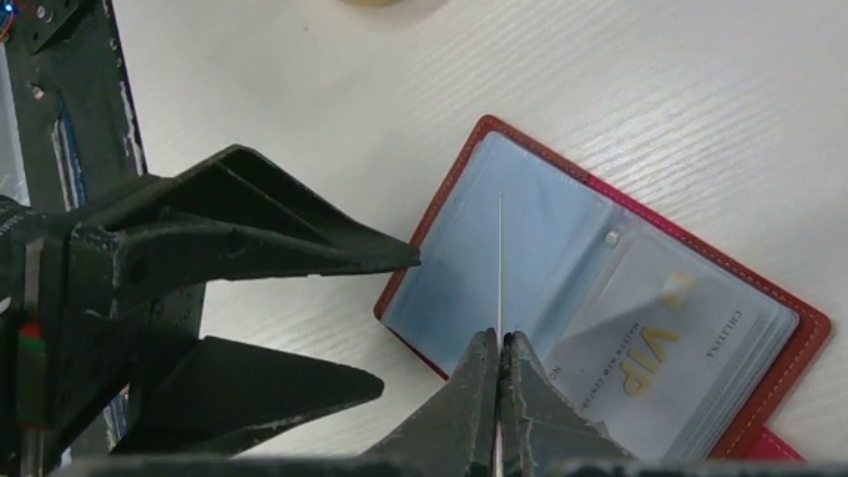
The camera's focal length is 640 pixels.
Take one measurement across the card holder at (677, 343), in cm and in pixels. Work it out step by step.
Real size: about 15.8 cm
Opposite edges: (423, 219), (764, 420)
Apparent size = sqrt((764 - 423)^2 + (420 - 219)^2) = 396 px
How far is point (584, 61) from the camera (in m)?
0.26
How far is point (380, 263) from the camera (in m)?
0.23
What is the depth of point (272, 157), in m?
0.34
